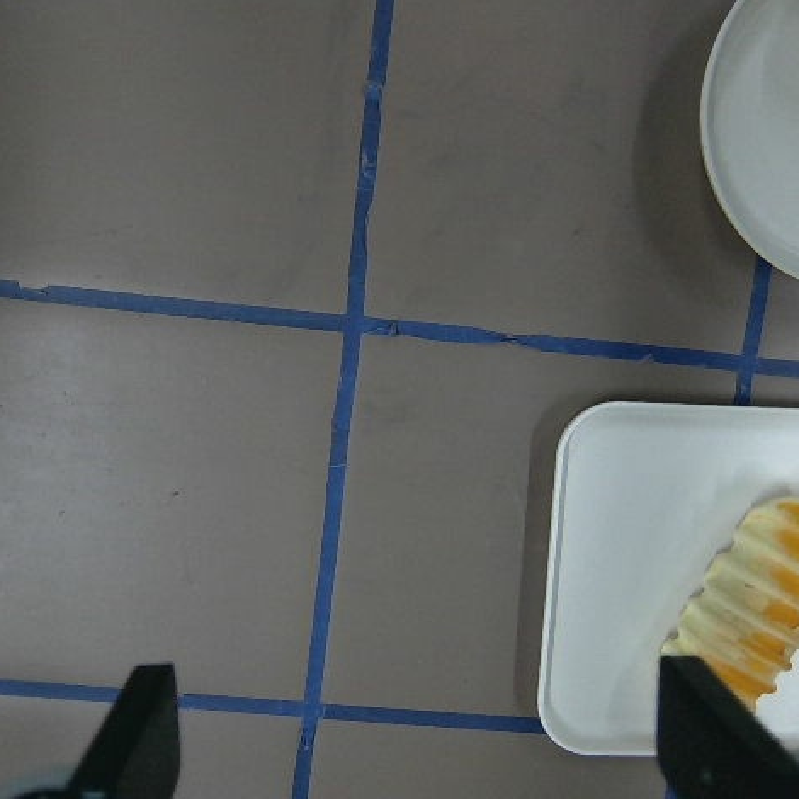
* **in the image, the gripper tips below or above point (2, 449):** Below
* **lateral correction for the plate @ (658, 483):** Right 17 centimeters
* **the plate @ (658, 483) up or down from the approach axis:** Down
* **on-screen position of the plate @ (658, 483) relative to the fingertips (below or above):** Above
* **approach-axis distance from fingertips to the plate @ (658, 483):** 32 centimeters
